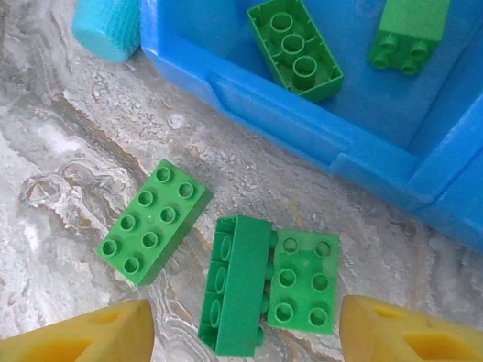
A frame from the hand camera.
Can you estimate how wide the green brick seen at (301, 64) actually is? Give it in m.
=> Something like 0.034 m.
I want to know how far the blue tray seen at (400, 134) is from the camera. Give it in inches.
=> Depth: 8.0 in.
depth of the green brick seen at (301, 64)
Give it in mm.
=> 202 mm or so.
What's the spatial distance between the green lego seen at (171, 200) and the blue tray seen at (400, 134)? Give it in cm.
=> Roughly 13.3 cm.
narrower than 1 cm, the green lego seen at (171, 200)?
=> no
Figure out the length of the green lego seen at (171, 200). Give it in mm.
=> Estimated 62 mm.
